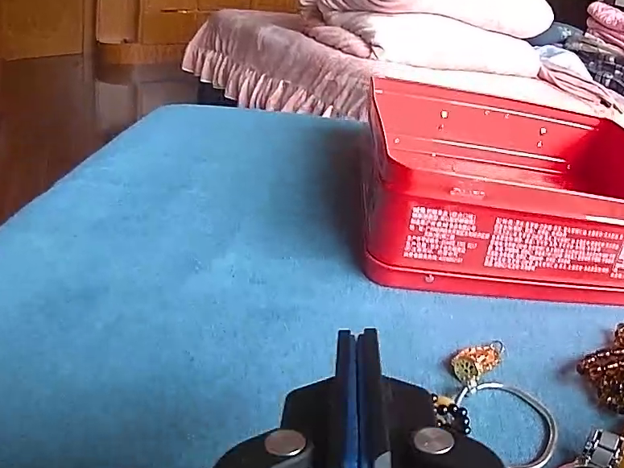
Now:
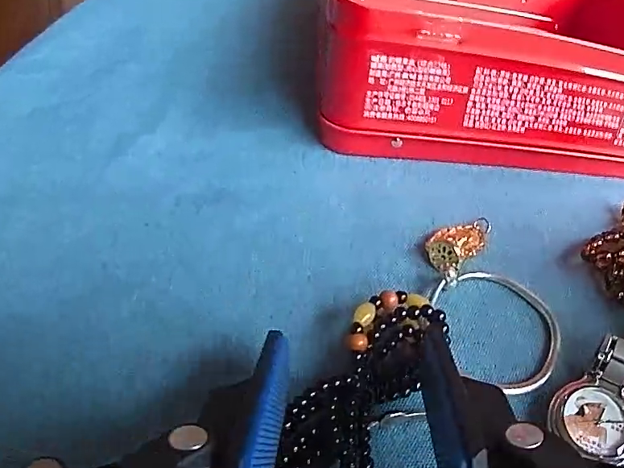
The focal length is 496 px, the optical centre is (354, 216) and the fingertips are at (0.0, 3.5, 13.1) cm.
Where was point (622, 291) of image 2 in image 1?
[610, 397]
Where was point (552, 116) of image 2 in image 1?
[558, 256]
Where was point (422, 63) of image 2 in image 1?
[453, 214]
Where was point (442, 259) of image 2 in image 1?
[465, 372]
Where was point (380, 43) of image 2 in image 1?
[420, 197]
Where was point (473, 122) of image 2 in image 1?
[492, 262]
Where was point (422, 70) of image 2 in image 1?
[453, 220]
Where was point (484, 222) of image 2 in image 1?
[498, 344]
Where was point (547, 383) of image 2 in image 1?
[546, 465]
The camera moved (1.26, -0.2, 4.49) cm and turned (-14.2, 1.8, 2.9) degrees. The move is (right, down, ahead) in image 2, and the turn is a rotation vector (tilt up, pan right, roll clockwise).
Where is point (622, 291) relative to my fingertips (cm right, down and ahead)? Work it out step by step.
In image 1: (610, 397)
Lens distortion: too large to triangulate
Depth ≈ 16.2 cm
Right of the camera ≈ 9.9 cm
Down from the camera ≈ 2.8 cm
From the fingertips = (right, down, depth) − fingertips = (9.9, 2.8, 16.2) − (0.0, 3.5, 13.1) = (9.9, -0.7, 3.1) cm
Between the fingers? no
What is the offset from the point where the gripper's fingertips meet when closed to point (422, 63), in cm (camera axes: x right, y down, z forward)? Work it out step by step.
In image 1: (453, 214)
Lens distortion: too large to triangulate
Depth ≈ 19.1 cm
Right of the camera ≈ 2.7 cm
Down from the camera ≈ -6.1 cm
From the fingertips = (right, down, depth) − fingertips = (2.7, -6.1, 19.1) − (0.0, 3.5, 13.1) = (2.7, -9.6, 6.0) cm
Between the fingers? no
